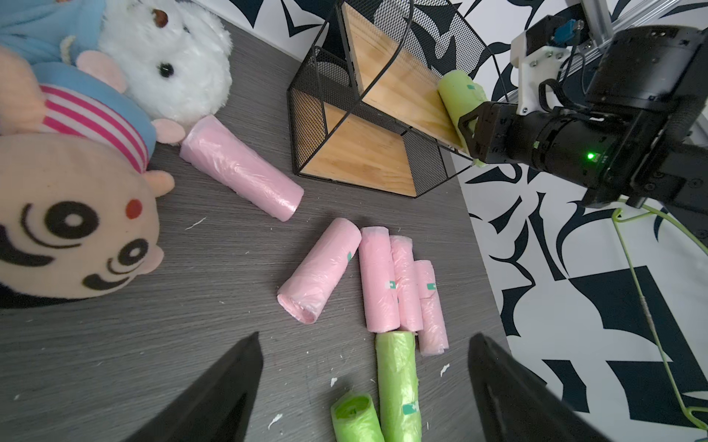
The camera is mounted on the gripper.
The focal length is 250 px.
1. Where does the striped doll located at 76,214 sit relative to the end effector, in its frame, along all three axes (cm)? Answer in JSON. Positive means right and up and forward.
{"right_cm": -17.2, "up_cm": 2.0, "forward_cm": 7.1}
